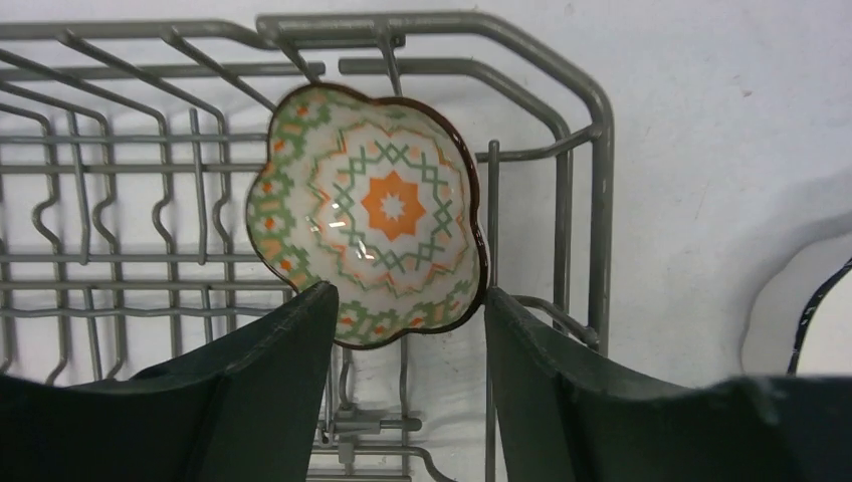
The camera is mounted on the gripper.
closest to claw, the dish rack @ <291, 34> or the patterned dish @ <362, 205> ... The patterned dish.
